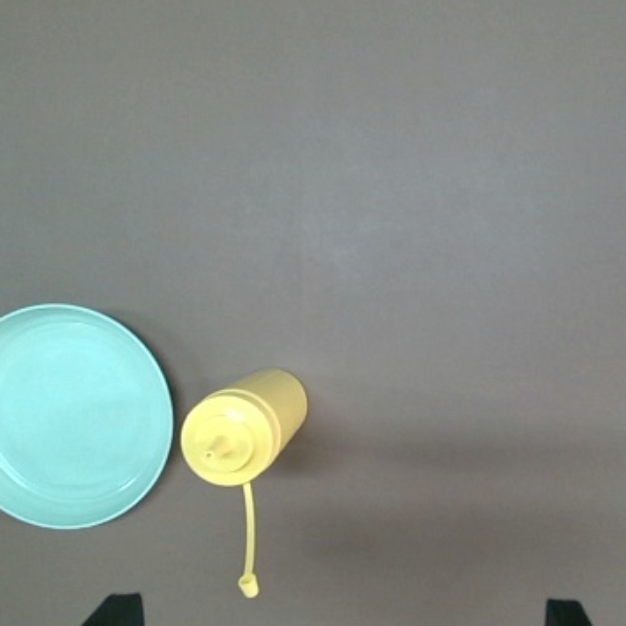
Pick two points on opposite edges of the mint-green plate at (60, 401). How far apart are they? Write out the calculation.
Real size: about 19.7 cm
Opposite edges: (59, 305), (59, 528)
Apparent size = 528 - 305 = 223 px
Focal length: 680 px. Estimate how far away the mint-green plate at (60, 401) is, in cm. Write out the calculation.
Distance = focal length * real size / apparent size = 680 * 19.7 / 223 = 60.1 cm
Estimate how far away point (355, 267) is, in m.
0.599
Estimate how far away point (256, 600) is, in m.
0.629
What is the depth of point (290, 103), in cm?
58.7
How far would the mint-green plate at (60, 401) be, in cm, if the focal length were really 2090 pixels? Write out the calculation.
Distance = focal length * real size / apparent size = 2090 * 19.7 / 223 = 184.6 cm
